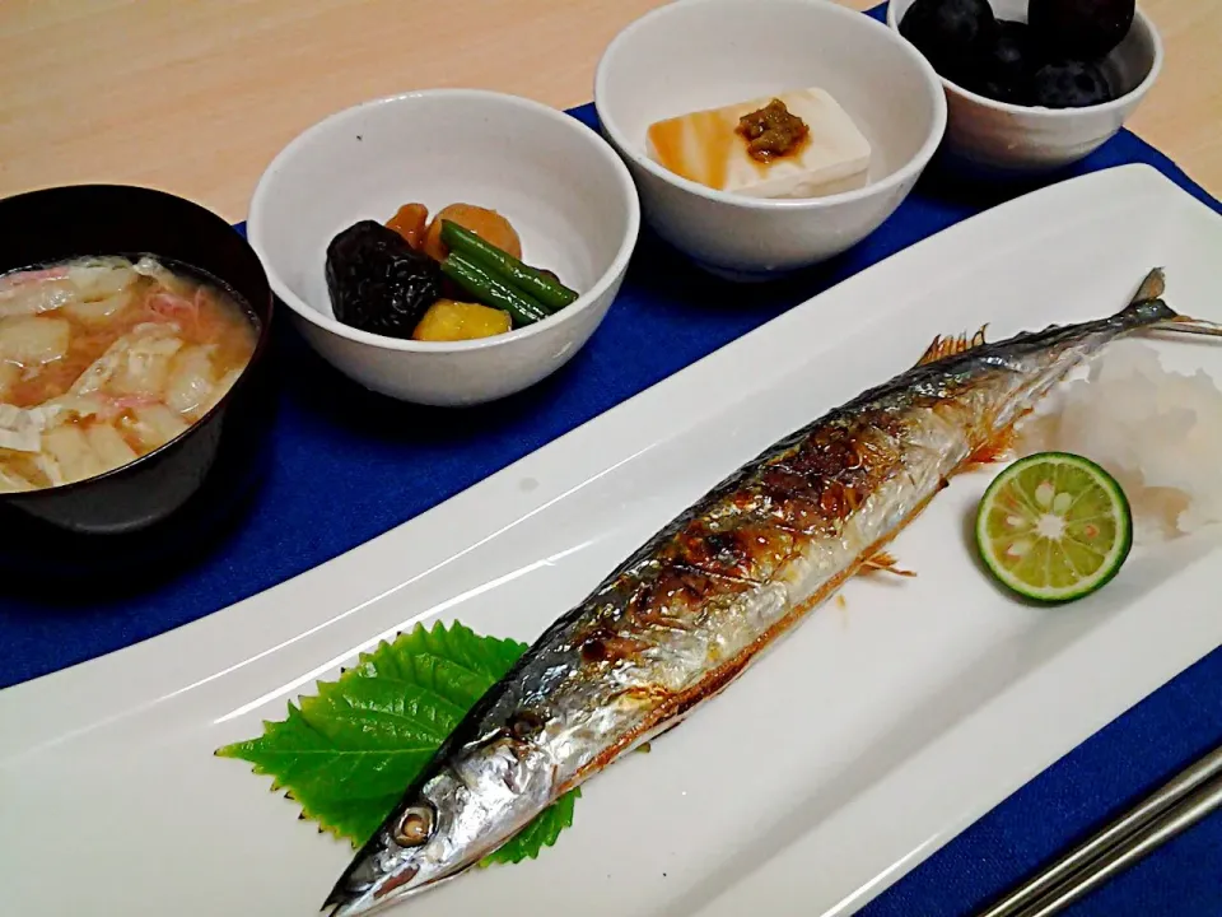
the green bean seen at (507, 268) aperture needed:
0.8 cm
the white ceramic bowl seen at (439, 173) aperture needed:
12.0 cm
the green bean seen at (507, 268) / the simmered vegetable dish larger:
the simmered vegetable dish
